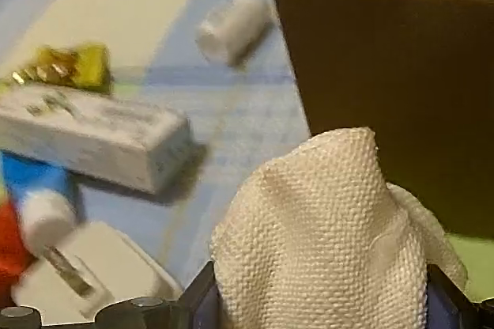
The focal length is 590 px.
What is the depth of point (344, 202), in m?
0.120
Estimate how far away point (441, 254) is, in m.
0.133
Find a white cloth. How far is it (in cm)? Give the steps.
Location: (324, 291)
Edges: (216, 279), (460, 289)
Apparent span = √((460 − 216)² + (289 − 279)²) = 244 px
True span ≈ 5.0 cm
Depth = focal length × true span ÷ apparent span = 590 × 5.0 ÷ 244 = 12.1 cm
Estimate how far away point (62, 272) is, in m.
0.225
